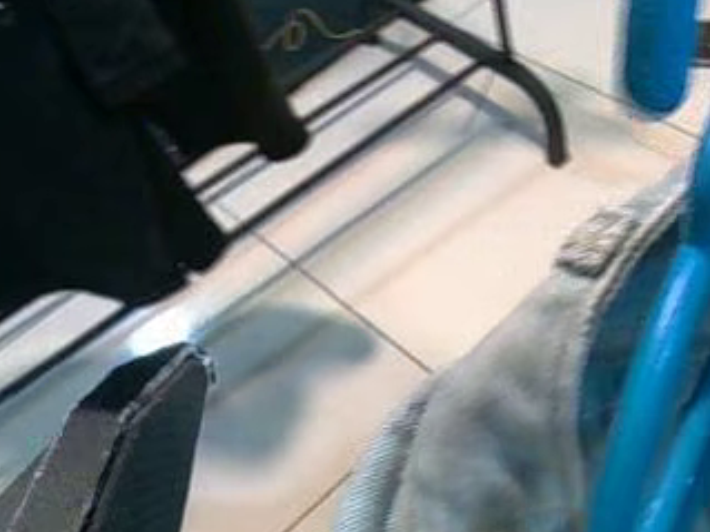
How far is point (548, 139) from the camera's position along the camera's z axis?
118.8cm

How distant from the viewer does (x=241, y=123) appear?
832 mm

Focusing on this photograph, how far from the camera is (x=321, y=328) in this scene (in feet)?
3.699

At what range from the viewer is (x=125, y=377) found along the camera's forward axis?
0.098m

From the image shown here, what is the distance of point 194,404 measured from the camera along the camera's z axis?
10.6cm

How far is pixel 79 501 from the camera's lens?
76 millimetres

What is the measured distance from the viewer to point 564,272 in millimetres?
189
